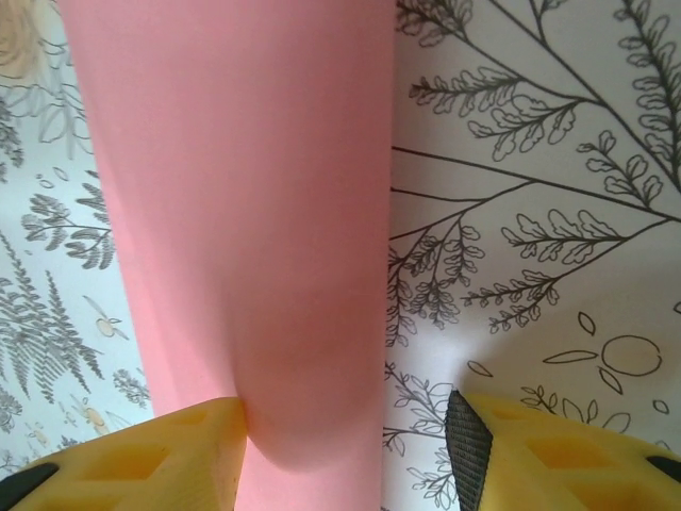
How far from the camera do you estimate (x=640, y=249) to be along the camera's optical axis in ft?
0.219

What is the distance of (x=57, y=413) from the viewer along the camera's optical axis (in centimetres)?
21.0

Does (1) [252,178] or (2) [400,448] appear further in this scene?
(2) [400,448]

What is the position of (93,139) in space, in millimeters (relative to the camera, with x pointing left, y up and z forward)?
(68, 31, 111)

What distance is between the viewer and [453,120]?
71 millimetres

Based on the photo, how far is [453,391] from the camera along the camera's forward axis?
0.093m

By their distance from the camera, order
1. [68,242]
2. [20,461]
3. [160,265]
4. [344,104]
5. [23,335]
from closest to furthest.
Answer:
[344,104] → [160,265] → [68,242] → [23,335] → [20,461]

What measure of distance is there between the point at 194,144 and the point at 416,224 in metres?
0.046

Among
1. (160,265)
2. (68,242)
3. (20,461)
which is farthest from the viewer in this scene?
(20,461)

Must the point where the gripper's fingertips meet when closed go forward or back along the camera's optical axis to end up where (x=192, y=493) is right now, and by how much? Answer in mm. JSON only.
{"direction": "back", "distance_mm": 31}

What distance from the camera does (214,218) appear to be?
84 millimetres

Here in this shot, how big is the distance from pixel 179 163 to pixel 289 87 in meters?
0.032

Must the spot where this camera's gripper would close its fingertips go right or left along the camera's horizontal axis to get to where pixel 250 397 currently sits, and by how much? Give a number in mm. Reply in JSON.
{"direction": "left", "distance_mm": 23}

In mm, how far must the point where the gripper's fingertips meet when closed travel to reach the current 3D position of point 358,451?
17

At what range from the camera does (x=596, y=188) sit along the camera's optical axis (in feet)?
0.217

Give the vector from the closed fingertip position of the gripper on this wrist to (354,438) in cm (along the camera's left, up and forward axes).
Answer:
(-0.2, -0.9, 0.7)

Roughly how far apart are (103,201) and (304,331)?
0.078 m

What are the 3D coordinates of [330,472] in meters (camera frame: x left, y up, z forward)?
(0.003, -0.054, 0.103)

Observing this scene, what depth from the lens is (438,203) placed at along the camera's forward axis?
0.257 ft

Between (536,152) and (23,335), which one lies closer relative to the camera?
(536,152)

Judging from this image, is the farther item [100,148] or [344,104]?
[100,148]

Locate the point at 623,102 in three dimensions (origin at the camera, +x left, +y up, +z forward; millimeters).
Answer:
(-41, 22, 60)

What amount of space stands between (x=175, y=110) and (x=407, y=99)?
44 millimetres

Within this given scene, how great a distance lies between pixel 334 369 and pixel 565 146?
0.060 m

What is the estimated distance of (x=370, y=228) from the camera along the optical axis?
76 millimetres

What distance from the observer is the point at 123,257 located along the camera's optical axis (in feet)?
0.404

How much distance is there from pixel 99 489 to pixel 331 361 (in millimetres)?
45
